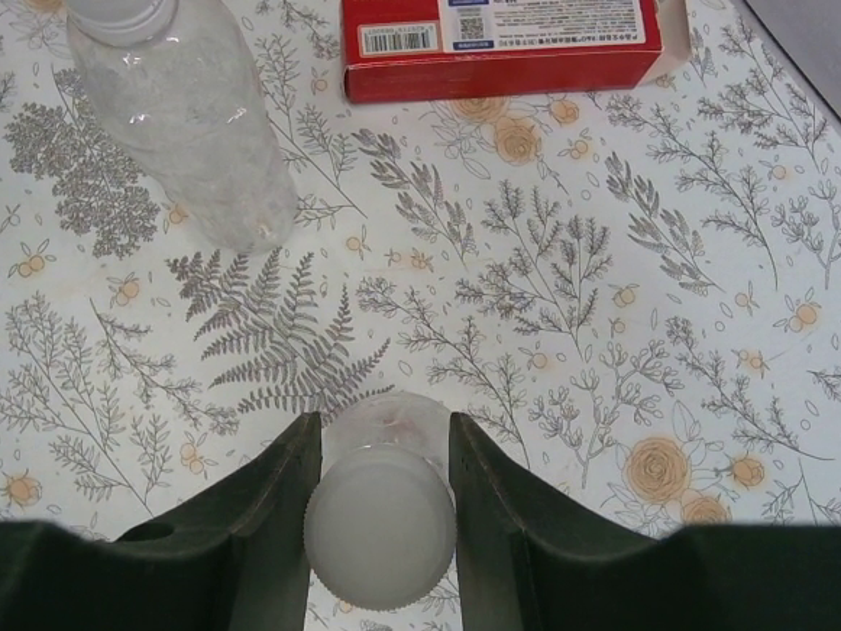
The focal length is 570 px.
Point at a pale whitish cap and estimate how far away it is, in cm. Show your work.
Position in the image: (379, 524)
Opposite edges: (324, 585), (436, 473)
Apparent span = sqrt((436 - 324)**2 + (585 - 473)**2) = 158 px
True span ~ 3.1 cm
Distance from the camera = focal length * true span / apparent span = 570 * 3.1 / 158 = 11.2 cm
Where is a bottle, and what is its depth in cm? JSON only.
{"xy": [167, 68], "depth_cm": 18.0}
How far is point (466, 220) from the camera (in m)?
0.356
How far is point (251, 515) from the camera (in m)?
0.082
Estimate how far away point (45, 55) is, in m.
0.361
